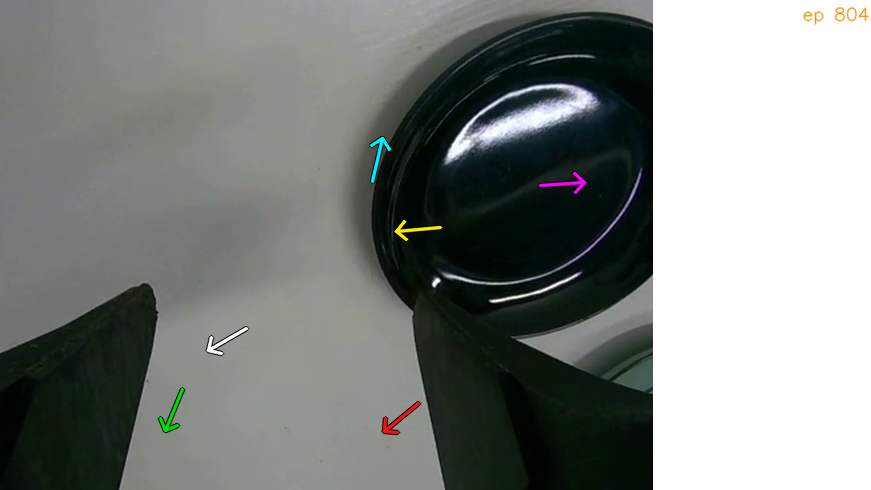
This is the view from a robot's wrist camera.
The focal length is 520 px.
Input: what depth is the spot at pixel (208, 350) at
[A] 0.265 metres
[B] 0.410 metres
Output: [A] 0.265 metres
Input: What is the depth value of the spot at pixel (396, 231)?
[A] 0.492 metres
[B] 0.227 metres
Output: [B] 0.227 metres
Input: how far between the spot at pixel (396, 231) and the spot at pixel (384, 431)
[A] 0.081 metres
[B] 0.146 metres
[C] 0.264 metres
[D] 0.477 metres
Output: [B] 0.146 metres
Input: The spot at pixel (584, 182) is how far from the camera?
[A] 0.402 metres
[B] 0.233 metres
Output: [B] 0.233 metres
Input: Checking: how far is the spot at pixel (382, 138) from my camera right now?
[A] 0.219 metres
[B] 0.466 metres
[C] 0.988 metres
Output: [A] 0.219 metres
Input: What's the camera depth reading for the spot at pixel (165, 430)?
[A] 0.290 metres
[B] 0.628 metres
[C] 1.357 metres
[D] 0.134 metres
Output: [A] 0.290 metres
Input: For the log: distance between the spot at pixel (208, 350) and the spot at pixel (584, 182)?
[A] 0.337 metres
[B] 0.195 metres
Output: [B] 0.195 metres
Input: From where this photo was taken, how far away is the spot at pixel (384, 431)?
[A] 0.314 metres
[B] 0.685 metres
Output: [A] 0.314 metres
